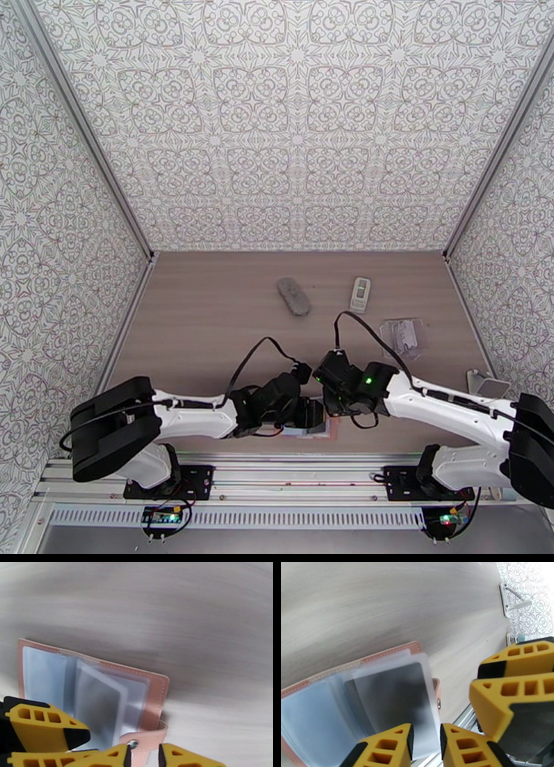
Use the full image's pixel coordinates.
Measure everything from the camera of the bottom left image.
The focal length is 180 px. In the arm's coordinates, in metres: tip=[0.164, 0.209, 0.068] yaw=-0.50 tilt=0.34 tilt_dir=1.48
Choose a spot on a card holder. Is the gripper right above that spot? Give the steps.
Card holder: at (159, 691)
Spot straight below the gripper: (160, 711)
Offset right in the image: about -0.001 m
Offset up in the image: about 0.018 m
Image right, in the arm's axes = (cos(yaw), sin(yaw)) = (cos(-0.50), sin(-0.50)) = (0.878, -0.479)
Image up, in the arm's axes = (-sin(yaw), cos(yaw)) = (0.479, 0.878)
Move = offset right * image right + offset up * image up = -0.001 * (0.878, -0.479) + 0.018 * (0.479, 0.878) = (0.008, 0.016) m
Target = tip + move = (0.164, 0.209) + (0.008, 0.016) = (0.172, 0.225) m
Length of the move = sqrt(0.008^2 + 0.016^2) = 0.018 m
Lined up (within 0.02 m)? 0.018 < 0.02, so yes
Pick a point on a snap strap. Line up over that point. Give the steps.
Snap strap: at (142, 744)
Spot straight below the gripper: (160, 711)
Offset right in the image: about -0.012 m
Offset up in the image: about -0.021 m
Image right, in the arm's axes = (cos(yaw), sin(yaw)) = (cos(-0.50), sin(-0.50)) = (0.878, -0.479)
Image up, in the arm's axes = (-sin(yaw), cos(yaw)) = (0.479, 0.878)
Move = offset right * image right + offset up * image up = -0.012 * (0.878, -0.479) + (-0.021) * (0.479, 0.878) = (-0.021, -0.013) m
Target = tip + move = (0.164, 0.209) + (-0.021, -0.013) = (0.143, 0.196) m
Length of the move = sqrt((-0.021)^2 + (-0.013)^2) = 0.025 m
Lined up to begin with (within 0.02 m)? 0.025 >= 0.02, so no
